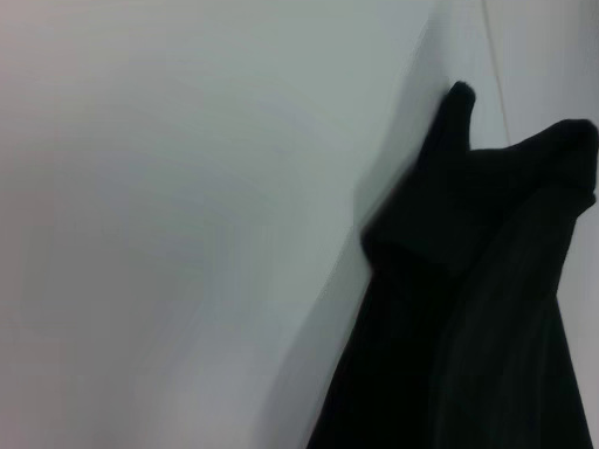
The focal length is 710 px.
1. How far is the surface at (109,310) from where the picture was taken?
5.4 in.
2. How far is the surface at (184,222) from where the picture was taken?
6.2 in.
3. How far is the surface at (441,81) from where the picture was taken?
13.0 in.
